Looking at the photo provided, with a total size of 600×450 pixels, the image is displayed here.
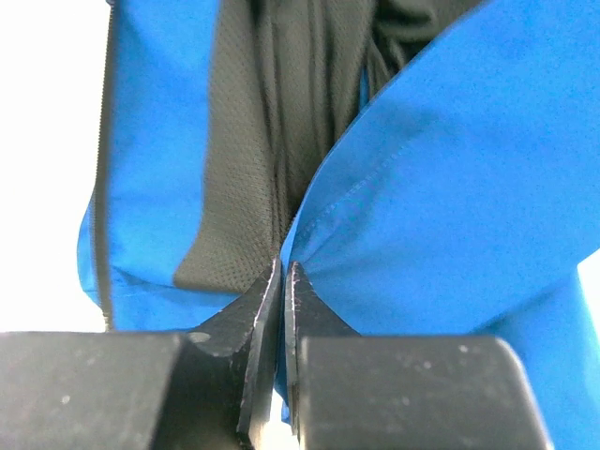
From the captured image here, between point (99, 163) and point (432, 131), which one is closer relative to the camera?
point (432, 131)

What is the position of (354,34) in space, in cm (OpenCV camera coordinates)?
(2.6, -9.2, 17.1)

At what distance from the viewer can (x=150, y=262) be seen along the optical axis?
19.5cm

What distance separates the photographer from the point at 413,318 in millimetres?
165

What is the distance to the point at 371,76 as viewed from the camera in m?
0.176

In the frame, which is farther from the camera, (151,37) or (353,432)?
(151,37)

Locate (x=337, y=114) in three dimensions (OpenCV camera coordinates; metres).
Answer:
(0.018, -0.055, 0.174)

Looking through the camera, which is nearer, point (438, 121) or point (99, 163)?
point (438, 121)

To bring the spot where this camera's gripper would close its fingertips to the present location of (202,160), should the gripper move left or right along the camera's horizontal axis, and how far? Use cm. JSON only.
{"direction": "left", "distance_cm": 4.2}

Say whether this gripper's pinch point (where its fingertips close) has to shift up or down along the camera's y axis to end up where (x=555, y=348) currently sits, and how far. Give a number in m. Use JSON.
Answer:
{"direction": "down", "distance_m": 0.039}

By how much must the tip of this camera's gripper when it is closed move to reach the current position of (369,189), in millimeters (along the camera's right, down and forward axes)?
(37, -35, 13)

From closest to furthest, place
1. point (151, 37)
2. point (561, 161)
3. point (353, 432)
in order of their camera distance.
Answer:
point (353, 432)
point (561, 161)
point (151, 37)

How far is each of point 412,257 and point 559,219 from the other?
0.211ft

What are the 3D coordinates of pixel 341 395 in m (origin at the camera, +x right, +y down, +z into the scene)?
(0.004, 0.014, 0.032)

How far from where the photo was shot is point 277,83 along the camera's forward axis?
0.174 m

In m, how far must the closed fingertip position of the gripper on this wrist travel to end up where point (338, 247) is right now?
0.029

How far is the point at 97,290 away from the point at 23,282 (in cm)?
14.9

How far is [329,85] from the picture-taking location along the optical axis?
0.175 metres

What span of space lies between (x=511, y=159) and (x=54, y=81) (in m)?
0.384

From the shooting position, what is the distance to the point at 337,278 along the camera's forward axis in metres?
0.165

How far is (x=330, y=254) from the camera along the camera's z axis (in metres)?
0.164

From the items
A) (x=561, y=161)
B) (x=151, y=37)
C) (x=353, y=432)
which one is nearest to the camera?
(x=353, y=432)

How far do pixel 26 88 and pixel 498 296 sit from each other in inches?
16.69

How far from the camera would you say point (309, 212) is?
163 millimetres

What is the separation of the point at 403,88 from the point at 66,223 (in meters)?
0.291

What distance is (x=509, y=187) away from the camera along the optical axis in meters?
0.158

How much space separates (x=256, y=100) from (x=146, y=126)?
2.52 inches
